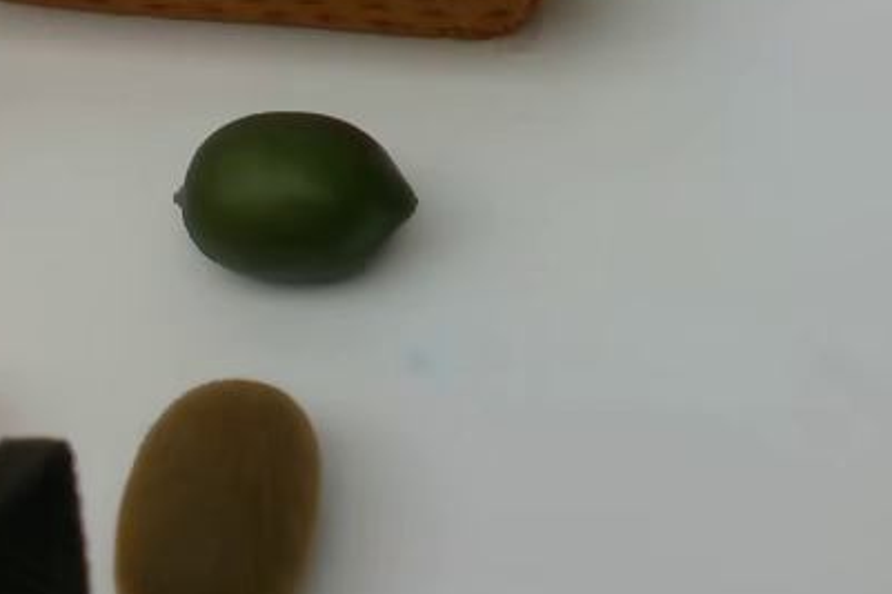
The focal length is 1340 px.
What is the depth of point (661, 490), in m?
0.421
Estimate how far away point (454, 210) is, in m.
0.499
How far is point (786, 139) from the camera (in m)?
0.525
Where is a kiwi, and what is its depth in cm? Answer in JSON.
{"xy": [216, 512], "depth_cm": 36.4}
